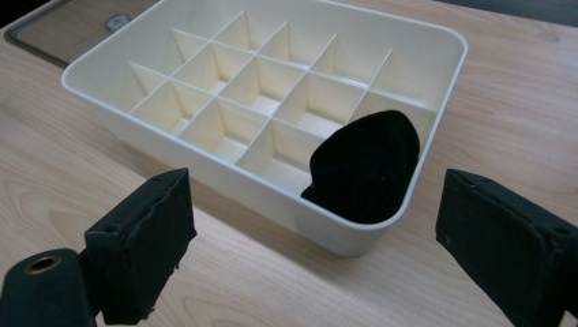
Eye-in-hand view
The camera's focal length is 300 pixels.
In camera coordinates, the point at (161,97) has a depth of 27.8 centimetres.
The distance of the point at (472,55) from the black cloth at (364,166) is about 25.6 centimetres.
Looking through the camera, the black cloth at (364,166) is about 18.8 centimetres away.
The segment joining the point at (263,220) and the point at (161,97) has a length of 15.1 centimetres.
